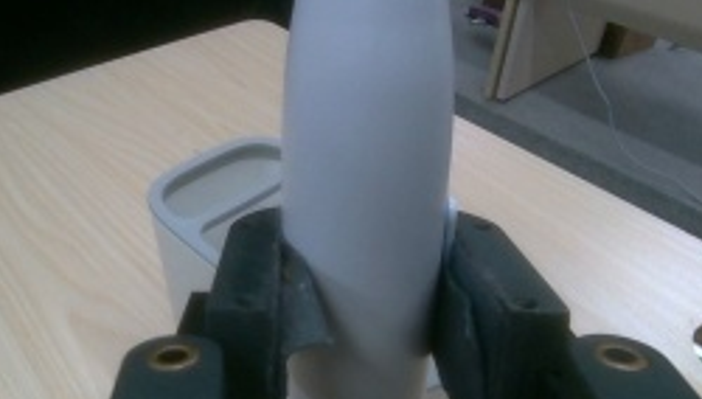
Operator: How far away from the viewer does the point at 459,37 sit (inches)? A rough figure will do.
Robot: 93 inches
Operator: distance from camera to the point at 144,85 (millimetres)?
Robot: 540 millimetres
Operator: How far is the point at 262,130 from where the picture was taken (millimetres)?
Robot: 499 millimetres
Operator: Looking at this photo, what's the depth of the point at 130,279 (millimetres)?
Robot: 363 millimetres
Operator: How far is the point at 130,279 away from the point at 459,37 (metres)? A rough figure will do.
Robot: 2.17 metres
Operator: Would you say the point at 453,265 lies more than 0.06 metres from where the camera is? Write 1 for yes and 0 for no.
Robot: 1
